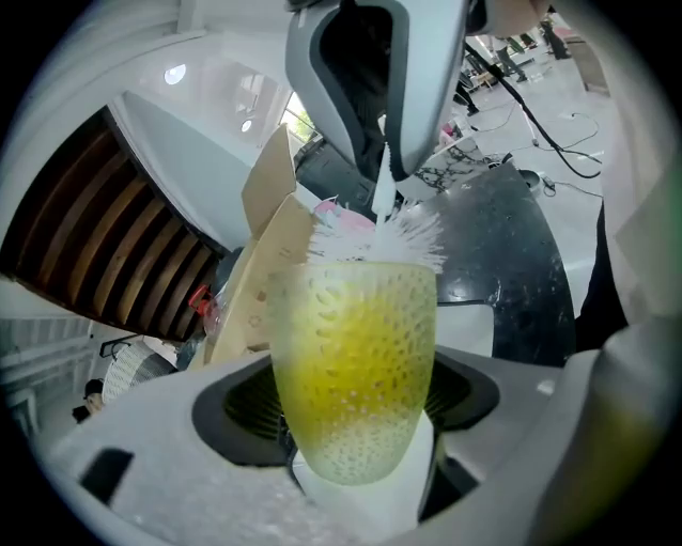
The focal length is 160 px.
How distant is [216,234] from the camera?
1.698m

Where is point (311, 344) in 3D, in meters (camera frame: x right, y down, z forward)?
(-0.011, 0.026, 0.055)

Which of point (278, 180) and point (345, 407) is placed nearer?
point (345, 407)

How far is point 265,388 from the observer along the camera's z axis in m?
0.065

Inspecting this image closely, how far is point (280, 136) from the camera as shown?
41.7cm

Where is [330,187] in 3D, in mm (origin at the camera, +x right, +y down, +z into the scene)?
(-67, -551, 964)

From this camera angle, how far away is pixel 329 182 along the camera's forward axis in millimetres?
963

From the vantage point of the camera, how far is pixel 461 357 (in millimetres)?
64

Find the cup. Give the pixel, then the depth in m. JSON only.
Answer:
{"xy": [353, 368], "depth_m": 0.051}

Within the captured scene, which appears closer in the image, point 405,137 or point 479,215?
point 405,137

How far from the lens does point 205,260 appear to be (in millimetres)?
1750

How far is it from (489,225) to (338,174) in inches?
40.78

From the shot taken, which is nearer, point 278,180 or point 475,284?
point 475,284

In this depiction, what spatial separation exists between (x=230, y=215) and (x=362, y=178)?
1076 millimetres

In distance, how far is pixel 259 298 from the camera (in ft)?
1.180

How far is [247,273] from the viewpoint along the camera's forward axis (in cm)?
34.5

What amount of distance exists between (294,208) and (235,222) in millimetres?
1095

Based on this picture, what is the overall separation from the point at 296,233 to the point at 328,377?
41.6 cm
